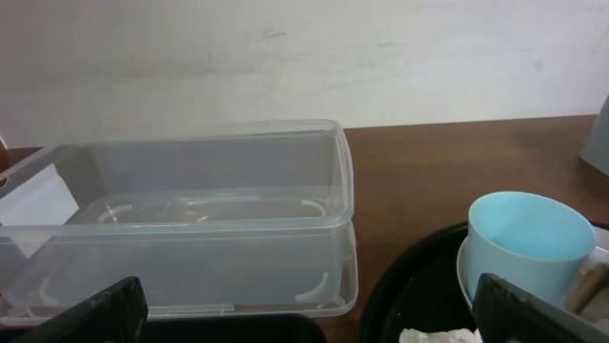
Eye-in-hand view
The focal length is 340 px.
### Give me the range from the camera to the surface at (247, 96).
Seen from the camera, the surface at (247, 96) lies at a depth of 0.599 meters.

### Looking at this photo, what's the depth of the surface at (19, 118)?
Judging by eye, the surface at (19, 118) is 0.611 meters from the camera.

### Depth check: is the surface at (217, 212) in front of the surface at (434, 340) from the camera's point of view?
No.

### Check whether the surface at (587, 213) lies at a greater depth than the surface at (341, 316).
Yes.

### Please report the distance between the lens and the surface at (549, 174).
Looking through the camera, the surface at (549, 174) is about 0.454 meters away.

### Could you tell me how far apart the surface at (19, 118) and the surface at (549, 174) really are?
Measured in 3D, the distance from the surface at (19, 118) to the surface at (549, 174) is 0.866 meters.

